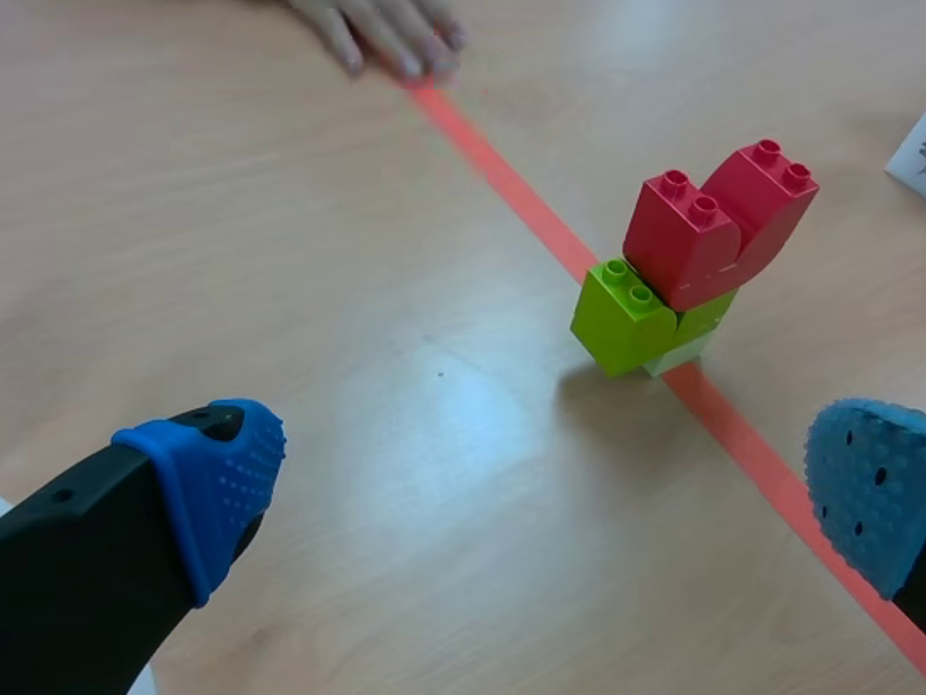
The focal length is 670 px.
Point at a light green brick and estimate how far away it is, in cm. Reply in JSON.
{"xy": [624, 326], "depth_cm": 25.9}
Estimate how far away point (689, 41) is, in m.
0.463
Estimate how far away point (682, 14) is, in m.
0.482
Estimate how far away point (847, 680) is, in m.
0.240
